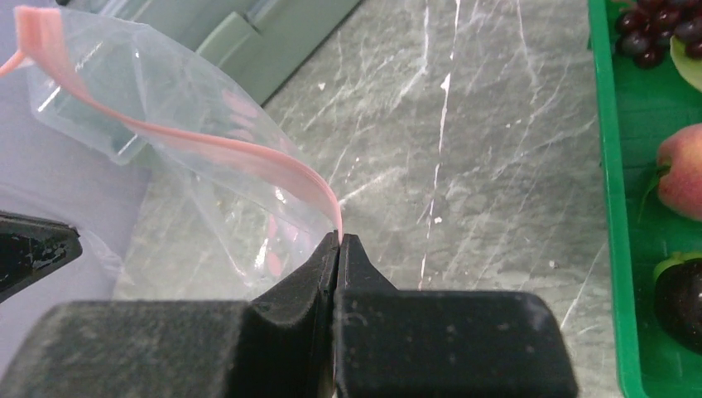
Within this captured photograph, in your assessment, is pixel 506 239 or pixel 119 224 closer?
pixel 506 239

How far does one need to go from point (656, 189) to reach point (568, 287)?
108mm

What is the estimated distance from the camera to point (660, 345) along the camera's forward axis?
26.9cm

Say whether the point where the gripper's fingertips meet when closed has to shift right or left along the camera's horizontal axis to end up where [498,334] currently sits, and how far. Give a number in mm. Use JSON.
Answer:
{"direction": "right", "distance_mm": 18}

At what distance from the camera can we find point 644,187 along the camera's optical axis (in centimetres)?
30.1

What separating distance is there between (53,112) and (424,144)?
420mm

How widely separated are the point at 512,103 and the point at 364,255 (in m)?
0.330

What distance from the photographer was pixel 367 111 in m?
0.458

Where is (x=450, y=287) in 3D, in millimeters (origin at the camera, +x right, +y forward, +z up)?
(91, 350, -88)

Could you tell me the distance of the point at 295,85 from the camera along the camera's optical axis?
529mm

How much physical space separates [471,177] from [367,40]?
253 millimetres

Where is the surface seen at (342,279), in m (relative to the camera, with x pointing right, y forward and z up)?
(-0.004, 0.094, -0.021)

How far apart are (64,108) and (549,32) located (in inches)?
21.41

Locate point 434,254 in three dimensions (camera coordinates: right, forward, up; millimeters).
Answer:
(78, 367, -58)

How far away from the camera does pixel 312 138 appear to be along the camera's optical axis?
0.484 m

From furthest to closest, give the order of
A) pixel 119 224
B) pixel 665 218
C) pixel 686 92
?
pixel 119 224
pixel 686 92
pixel 665 218

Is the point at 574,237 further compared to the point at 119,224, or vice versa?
the point at 119,224

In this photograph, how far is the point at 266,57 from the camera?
478mm

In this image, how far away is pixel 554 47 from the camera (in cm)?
37.5

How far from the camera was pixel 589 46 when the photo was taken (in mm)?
345

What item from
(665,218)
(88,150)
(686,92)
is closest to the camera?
(665,218)

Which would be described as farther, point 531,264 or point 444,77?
point 444,77

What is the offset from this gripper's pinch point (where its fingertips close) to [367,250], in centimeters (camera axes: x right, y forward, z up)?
(1.7, 25.0, -4.0)

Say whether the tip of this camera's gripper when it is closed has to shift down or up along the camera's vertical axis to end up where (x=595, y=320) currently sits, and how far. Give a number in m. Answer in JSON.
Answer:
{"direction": "down", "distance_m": 0.082}

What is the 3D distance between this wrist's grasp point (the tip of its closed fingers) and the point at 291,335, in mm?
105

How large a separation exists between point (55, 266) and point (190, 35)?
36.0 centimetres

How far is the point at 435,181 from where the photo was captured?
1.278 ft
